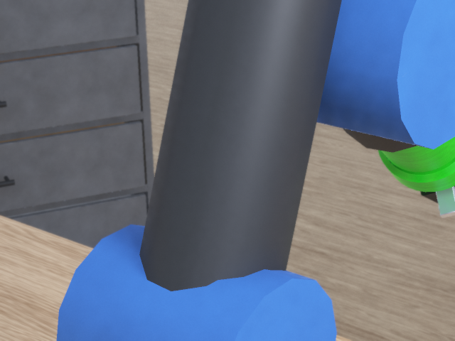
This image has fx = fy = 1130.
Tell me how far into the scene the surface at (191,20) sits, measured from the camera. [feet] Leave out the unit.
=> 1.9
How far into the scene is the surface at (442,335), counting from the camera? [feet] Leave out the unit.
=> 7.8
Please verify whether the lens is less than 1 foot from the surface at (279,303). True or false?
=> false
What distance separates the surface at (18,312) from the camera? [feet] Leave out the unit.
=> 3.3
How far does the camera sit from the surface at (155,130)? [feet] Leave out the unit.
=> 11.8
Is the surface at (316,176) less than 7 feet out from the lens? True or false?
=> false
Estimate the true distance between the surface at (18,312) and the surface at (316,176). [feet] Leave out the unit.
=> 7.4
